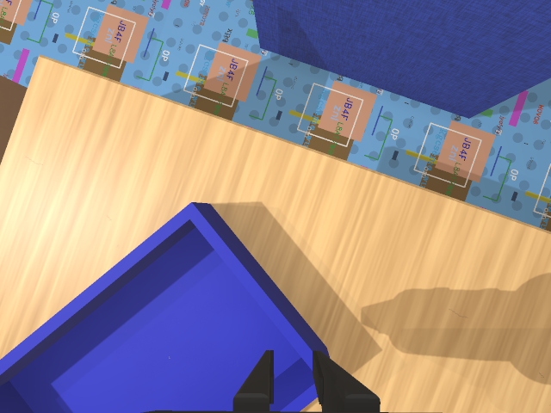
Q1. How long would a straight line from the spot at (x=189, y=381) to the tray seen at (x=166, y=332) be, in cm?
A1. Around 3.6 cm.

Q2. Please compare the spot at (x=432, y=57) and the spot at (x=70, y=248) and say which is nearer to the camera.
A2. The spot at (x=70, y=248) is closer.

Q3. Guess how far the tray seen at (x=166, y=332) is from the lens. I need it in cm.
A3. Approximately 22.1 cm.

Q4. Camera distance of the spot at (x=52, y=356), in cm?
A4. It's 22.3 cm away.

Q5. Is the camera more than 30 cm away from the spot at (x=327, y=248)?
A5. no

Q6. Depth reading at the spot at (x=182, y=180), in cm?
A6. Its depth is about 22.5 cm.

